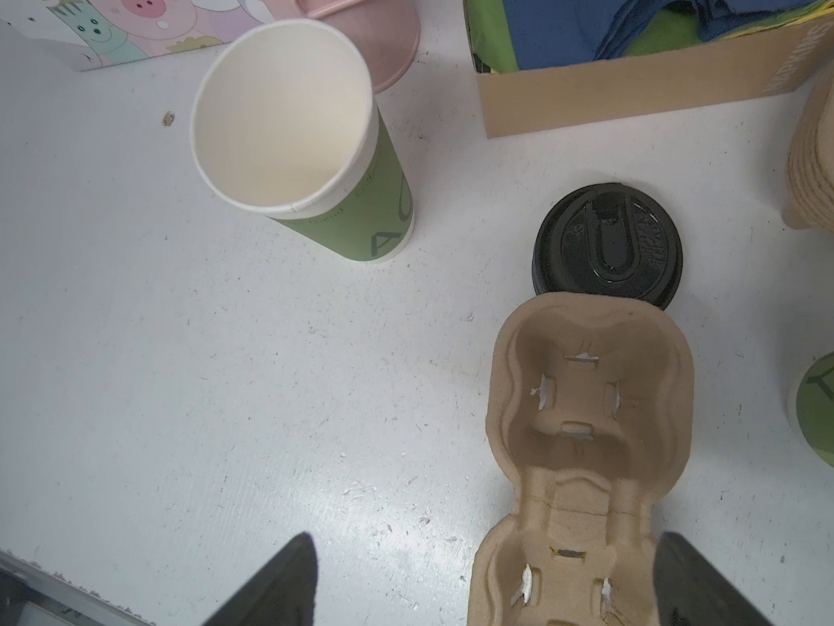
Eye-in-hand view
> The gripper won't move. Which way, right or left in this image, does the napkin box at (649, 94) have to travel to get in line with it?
left
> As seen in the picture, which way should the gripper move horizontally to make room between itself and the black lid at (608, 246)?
left
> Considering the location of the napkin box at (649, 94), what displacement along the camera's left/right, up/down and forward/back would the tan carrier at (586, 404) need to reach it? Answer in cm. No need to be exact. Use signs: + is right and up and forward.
[+4, +18, +1]
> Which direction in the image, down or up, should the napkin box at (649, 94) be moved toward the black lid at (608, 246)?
down
